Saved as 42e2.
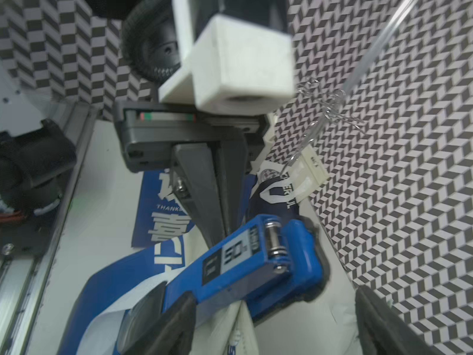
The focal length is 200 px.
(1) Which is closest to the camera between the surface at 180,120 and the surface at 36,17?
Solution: The surface at 180,120.
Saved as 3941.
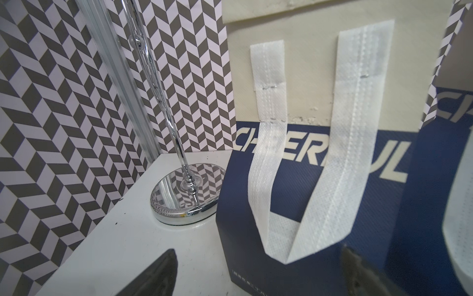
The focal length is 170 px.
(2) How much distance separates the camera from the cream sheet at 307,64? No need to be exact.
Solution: ~11 centimetres.
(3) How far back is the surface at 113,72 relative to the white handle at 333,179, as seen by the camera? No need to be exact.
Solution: ~28 centimetres.
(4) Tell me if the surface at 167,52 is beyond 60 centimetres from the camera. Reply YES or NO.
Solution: NO.
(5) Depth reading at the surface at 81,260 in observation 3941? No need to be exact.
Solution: ~24 centimetres.
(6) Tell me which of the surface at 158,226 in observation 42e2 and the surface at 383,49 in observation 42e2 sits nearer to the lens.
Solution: The surface at 158,226 in observation 42e2.
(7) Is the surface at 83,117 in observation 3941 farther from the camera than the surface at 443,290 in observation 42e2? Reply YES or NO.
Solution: NO.
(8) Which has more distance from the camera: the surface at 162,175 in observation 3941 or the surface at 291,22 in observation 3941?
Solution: The surface at 162,175 in observation 3941.
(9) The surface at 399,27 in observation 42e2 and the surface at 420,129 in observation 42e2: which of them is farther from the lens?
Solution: The surface at 399,27 in observation 42e2.
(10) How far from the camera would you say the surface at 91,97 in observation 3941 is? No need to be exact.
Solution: ~35 centimetres.
